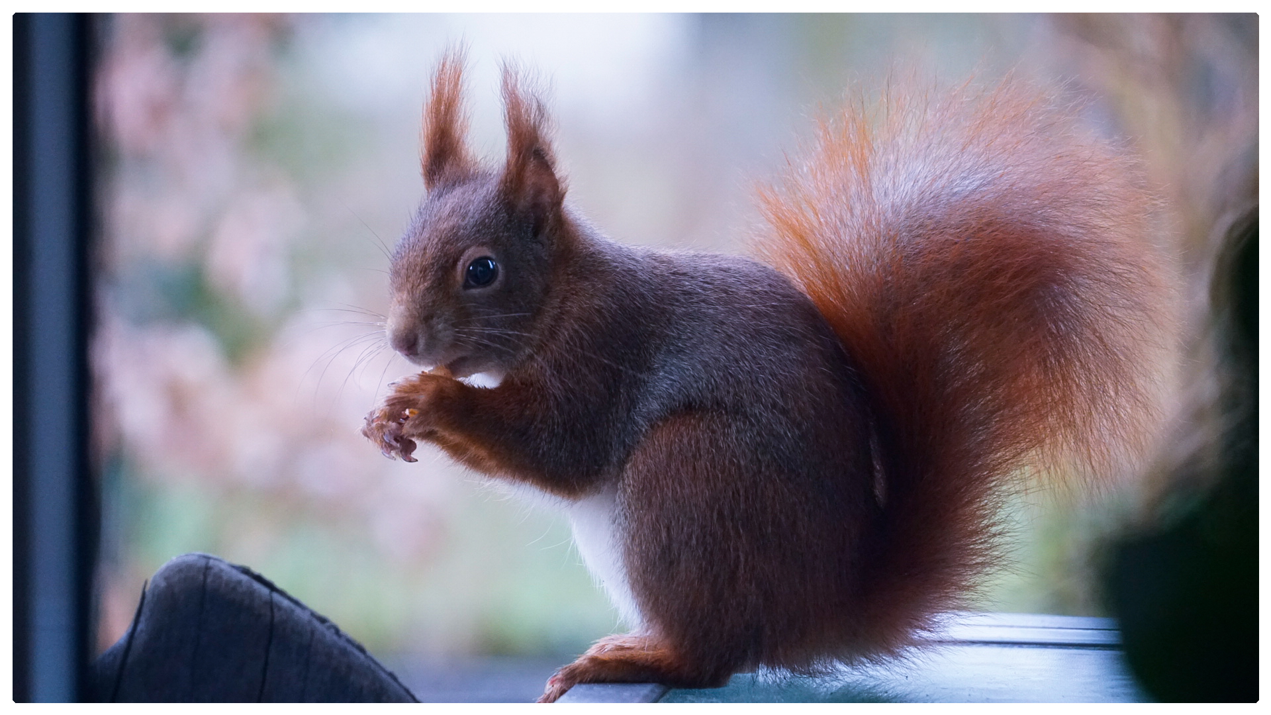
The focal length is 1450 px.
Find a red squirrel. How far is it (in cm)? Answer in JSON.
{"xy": [783, 372], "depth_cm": 41.0}
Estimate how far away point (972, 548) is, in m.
0.431
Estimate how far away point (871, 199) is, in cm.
43.9
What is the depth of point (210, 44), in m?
0.570
